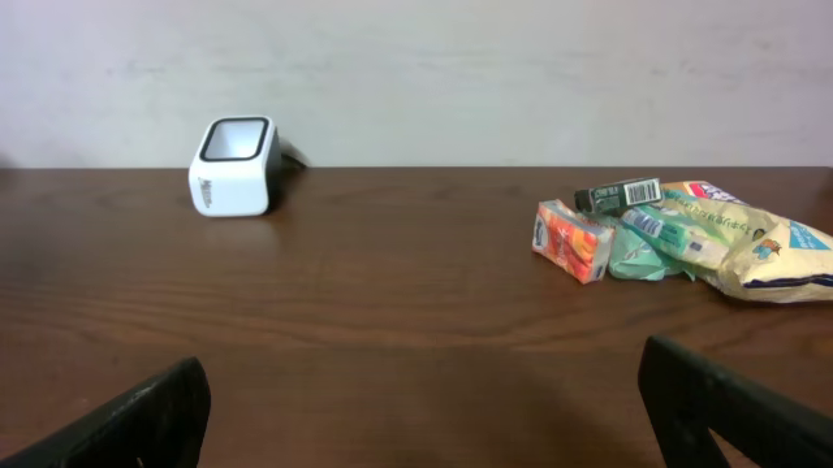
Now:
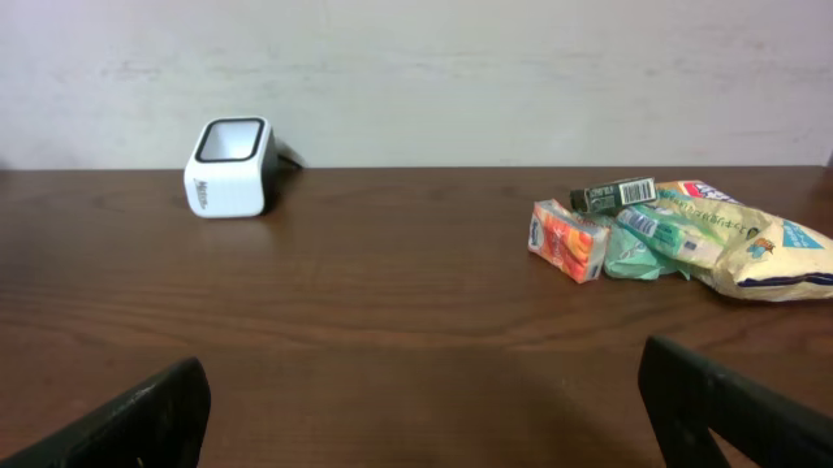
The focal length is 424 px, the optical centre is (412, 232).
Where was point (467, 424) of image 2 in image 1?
[471, 424]
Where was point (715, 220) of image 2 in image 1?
[720, 221]
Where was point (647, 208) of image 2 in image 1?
[652, 209]
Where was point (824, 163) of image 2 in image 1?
[830, 164]
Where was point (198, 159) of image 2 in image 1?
[202, 158]
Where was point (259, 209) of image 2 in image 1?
[263, 208]
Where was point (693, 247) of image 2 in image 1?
[698, 248]
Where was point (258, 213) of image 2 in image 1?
[262, 212]
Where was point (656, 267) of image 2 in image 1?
[661, 267]
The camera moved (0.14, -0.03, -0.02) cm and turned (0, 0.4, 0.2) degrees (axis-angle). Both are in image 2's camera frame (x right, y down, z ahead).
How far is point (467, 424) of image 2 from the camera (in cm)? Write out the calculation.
Same point in image 1: (471, 424)
Lens distortion: small
Without the rotation = (471, 424) rotated by (0, -0.4, -0.2) degrees = (469, 424)
Parallax in x = 469 - 467 = 2 px, too small to triangulate
Depth by eye ≈ 26.6 cm
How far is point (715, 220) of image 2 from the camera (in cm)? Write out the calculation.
Same point in image 1: (720, 221)
Lens distortion: small
Without the rotation = (720, 221) rotated by (0, -0.4, -0.2) degrees = (715, 220)
Parallax in x = 715 - 715 = 0 px, too small to triangulate
Depth by eye ≈ 35.7 cm
